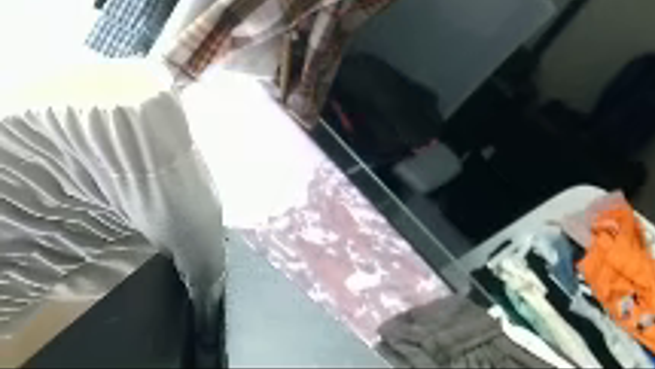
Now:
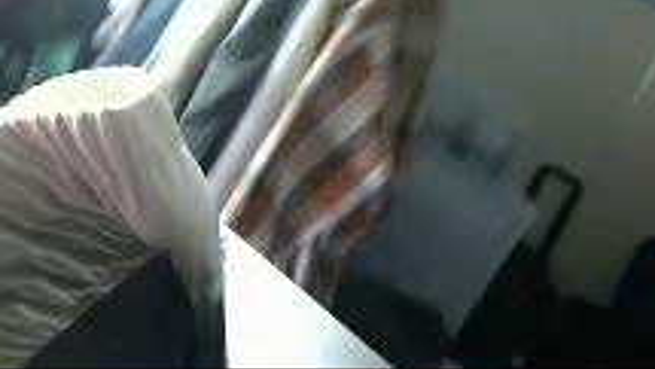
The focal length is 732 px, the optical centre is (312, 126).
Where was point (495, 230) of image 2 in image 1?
[497, 24]
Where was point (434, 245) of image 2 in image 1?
[433, 32]
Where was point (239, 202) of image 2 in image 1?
out of view
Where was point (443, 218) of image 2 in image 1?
[447, 5]
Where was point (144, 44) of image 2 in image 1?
out of view
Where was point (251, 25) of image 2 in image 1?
out of view
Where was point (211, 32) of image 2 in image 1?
out of view
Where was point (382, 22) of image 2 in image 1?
out of view
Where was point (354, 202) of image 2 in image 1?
out of view
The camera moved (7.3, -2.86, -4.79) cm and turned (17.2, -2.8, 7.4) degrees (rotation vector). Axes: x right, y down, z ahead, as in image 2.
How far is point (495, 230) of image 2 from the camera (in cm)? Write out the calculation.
Match in image 1: (497, 24)
Lens distortion: small
Corrected for the turn = (497, 24) rotated by (-17.2, 2.8, -7.4) degrees = (535, 219)
Parallax in x = 535 - 495 = 40 px
Pixels from centre = 535 - 312 = 223 px
Depth = (focal length * move right - pixels from centre * move ahead) / parallax = (732 * 7.3 - 223 * (-4.79)) / 40 = (5343.6 - (-1068.17)) / 40 = 6411.77 / 40 = 160.3 cm
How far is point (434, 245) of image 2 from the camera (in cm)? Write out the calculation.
Match in image 1: (433, 32)
Lens distortion: small
Corrected for the turn = (433, 32) rotated by (-17.2, 2.8, -7.4) degrees = (472, 236)
Parallax in x = 472 - 434 = 38 px
Pixels from centre = 472 - 312 = 160 px
Depth = (focal length * move right - pixels from centre * move ahead) / parallax = (732 * 7.3 - 160 * (-4.79)) / 38 = (5343.6 - (-766.4)) / 38 = 6110 / 38 = 160.8 cm
